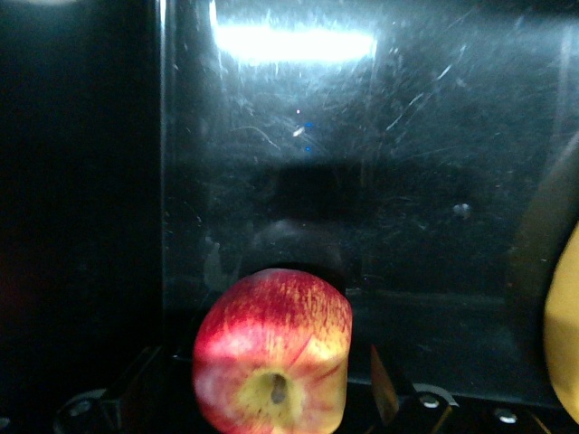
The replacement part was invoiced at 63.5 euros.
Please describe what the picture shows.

A red and yellow apple rests against a glossy, scratched black surface, with part of a yellow object visible at the right edge and dark gripper parts along the bottom.

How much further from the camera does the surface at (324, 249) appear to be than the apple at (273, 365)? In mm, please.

Around 53 millimeters

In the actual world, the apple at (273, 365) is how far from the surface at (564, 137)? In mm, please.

Around 164 millimeters

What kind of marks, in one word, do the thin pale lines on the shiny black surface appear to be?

Scratches

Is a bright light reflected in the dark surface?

Yes, it is.

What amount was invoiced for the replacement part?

63.5 euros

